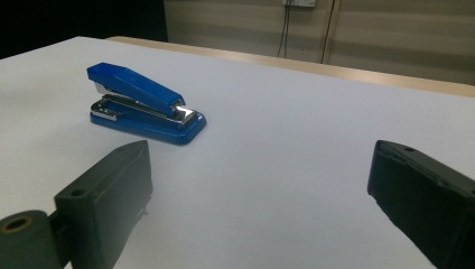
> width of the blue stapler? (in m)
0.057 m.
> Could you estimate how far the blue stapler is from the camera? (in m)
0.256 m.
